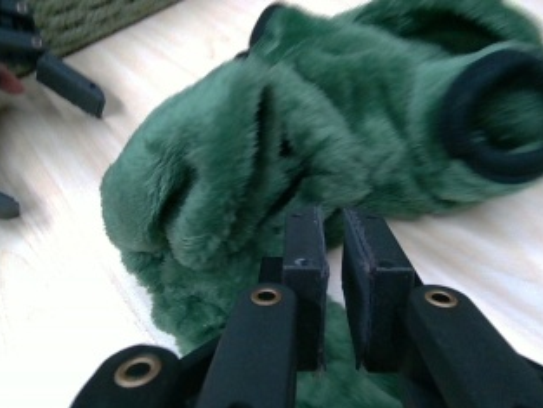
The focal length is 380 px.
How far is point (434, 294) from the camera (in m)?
0.069
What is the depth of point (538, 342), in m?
0.140
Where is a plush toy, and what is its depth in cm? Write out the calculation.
Location: (391, 108)
Opposite edges: (109, 237), (536, 29)
Apparent size = √((536 - 109)² + (237 - 29)²) = 475 px
Actual size ≈ 21.8 cm
Depth = focal length · actual size / apparent size = 380 · 21.8 / 475 = 17.4 cm
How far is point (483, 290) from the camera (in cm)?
15.4
